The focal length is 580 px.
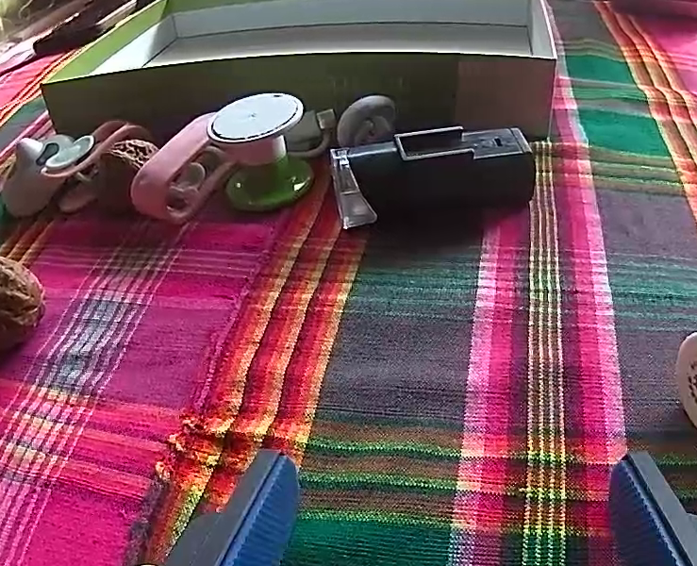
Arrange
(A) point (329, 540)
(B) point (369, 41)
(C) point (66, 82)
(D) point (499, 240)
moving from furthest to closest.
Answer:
(B) point (369, 41)
(C) point (66, 82)
(D) point (499, 240)
(A) point (329, 540)

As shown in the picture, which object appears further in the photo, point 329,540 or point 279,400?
point 279,400

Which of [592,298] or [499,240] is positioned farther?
[499,240]

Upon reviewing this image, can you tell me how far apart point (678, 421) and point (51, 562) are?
15.6 centimetres

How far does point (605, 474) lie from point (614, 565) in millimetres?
23

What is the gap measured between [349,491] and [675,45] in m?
0.338

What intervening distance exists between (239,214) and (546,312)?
111 mm

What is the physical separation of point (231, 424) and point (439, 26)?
0.919ft

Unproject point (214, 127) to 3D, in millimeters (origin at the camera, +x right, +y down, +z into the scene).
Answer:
(-47, -53, 192)

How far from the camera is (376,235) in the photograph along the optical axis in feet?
0.615

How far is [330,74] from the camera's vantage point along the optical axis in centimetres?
22.0

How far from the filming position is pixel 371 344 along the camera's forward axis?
0.153 metres

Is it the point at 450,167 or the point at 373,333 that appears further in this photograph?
the point at 450,167

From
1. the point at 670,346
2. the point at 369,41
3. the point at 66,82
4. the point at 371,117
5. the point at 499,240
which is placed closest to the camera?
the point at 670,346

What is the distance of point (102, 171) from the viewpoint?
207 millimetres

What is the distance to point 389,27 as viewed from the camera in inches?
13.07

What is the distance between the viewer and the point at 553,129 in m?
0.227

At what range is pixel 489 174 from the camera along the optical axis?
0.181 meters

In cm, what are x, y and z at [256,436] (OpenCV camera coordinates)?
(-2.3, 3.6, 13.4)

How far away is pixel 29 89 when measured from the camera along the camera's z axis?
1.203 ft

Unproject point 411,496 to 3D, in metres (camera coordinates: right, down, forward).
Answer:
(0.013, 0.045, 0.118)

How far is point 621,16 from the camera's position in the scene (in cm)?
34.9

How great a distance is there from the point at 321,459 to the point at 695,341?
0.090 m
